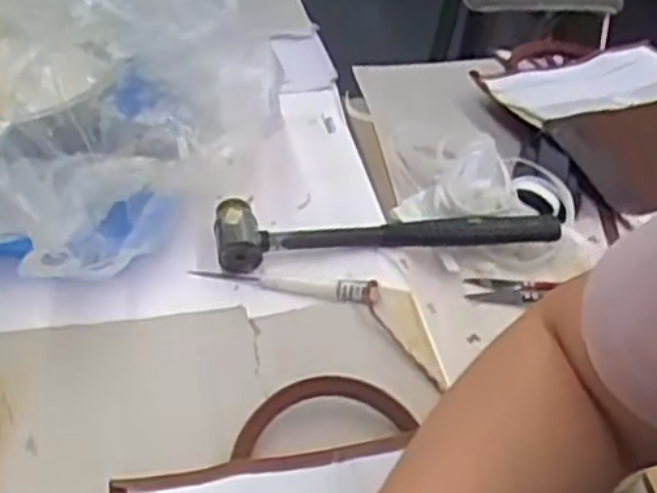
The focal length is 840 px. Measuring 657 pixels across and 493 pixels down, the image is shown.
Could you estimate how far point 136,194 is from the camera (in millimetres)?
543

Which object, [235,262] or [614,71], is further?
[614,71]

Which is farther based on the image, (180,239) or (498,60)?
(498,60)

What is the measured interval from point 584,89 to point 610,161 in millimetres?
144

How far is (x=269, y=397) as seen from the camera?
480 millimetres

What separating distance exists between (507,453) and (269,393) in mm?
178

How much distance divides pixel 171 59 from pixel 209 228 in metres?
0.118

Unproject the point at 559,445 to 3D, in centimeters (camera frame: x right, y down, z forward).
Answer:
(9.8, 8.5, 35.7)

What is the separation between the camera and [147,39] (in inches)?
20.97

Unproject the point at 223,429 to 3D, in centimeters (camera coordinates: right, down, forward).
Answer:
(-6.1, 10.6, 47.9)

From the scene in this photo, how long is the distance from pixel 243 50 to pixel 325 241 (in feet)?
0.499

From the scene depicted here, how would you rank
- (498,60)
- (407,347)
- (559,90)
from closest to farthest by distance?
1. (407,347)
2. (559,90)
3. (498,60)

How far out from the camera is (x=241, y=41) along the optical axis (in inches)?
23.73

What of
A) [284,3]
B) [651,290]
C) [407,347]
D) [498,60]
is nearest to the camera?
[651,290]

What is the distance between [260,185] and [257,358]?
0.523ft

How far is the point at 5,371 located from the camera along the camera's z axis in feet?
1.605

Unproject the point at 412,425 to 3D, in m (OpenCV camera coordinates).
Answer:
(0.045, 0.097, 0.452)

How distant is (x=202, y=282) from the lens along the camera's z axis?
0.566 metres

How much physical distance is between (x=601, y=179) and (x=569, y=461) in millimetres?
342

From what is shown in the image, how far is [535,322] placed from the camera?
1.274 ft

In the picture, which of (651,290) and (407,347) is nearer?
(651,290)

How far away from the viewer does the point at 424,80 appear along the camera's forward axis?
86.4 cm

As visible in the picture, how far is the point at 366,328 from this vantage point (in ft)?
1.706
